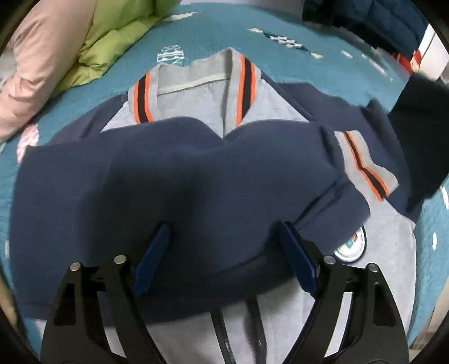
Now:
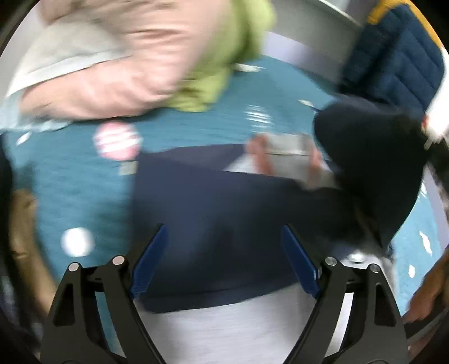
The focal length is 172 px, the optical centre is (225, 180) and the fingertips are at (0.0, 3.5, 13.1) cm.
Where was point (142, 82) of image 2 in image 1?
[25, 81]
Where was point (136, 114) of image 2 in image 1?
[36, 111]
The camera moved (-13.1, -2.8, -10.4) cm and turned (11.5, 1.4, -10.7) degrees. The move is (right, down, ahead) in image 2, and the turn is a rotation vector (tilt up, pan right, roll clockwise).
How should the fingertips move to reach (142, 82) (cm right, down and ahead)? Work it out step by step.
In image 1: (25, 81)
Lens distortion: too large to triangulate
Depth ≈ 19.3 cm
Right of the camera ≈ -11.7 cm
Down from the camera ≈ -13.9 cm
From the fingertips = (right, down, depth) − fingertips = (-11.7, -13.9, 19.3) − (0.0, 3.5, 13.1) = (-11.7, -17.4, 6.2) cm
Would closing now pinch that exact spot? no
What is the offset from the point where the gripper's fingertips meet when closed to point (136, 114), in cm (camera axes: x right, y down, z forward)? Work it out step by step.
In image 1: (36, 111)
Lens distortion: too large to triangulate
Depth ≈ 24.3 cm
Right of the camera ≈ -14.8 cm
Down from the camera ≈ -11.1 cm
From the fingertips = (right, down, depth) − fingertips = (-14.8, -11.1, 24.3) − (0.0, 3.5, 13.1) = (-14.8, -14.6, 11.2) cm
Would closing now pinch that exact spot? no
